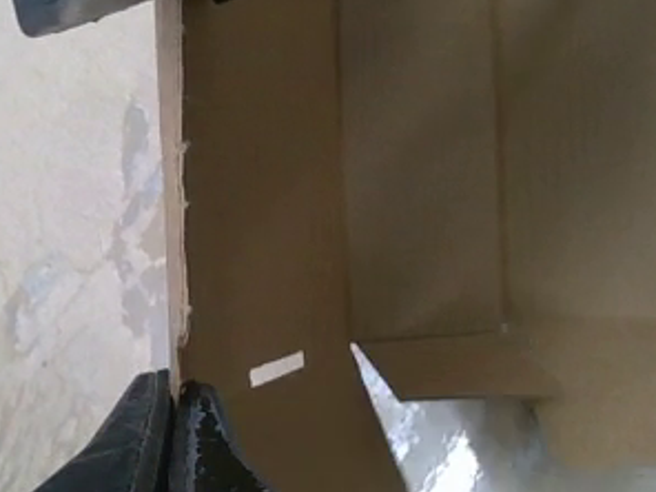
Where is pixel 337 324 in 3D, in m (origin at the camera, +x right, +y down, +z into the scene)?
(0.002, 0.021, 0.232)

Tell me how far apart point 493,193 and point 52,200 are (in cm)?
19.2

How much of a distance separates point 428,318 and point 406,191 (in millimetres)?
37

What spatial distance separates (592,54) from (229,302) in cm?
13.6

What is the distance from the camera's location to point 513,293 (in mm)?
261

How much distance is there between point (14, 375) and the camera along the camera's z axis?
36.3cm

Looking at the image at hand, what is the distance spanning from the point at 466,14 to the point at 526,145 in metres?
0.042

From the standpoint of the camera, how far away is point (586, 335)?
0.254 metres

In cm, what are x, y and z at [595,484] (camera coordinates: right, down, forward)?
(7.7, 7.0, 26.2)

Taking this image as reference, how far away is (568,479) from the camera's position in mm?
265

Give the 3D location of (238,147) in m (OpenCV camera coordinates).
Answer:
(-0.019, -0.020, 0.178)

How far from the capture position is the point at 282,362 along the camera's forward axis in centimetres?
19.7

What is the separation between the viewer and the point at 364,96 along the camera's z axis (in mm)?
253

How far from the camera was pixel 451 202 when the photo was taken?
0.852 feet

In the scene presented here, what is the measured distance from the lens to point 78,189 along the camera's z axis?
0.352 m

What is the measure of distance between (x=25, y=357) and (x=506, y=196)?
8.54 inches

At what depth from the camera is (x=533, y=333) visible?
26.0cm
